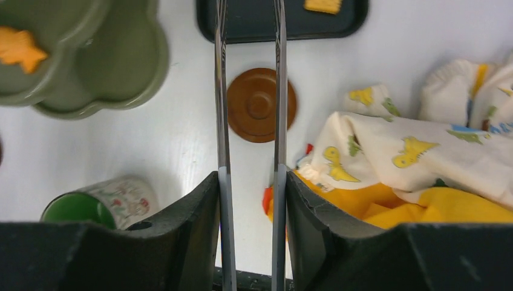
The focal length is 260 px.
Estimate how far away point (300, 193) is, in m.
0.10
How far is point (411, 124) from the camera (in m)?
0.30
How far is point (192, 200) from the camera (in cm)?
9.8
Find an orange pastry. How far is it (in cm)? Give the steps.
Position in the image: (20, 53)
Edges: (14, 64), (28, 31)
Span in the image = √((28 - 14)² + (64 - 31)²) = 36 px
True span ≈ 3.7 cm
Distance from the camera = focal length · true span / span in the image = 260 · 3.7 / 36 = 26.7 cm
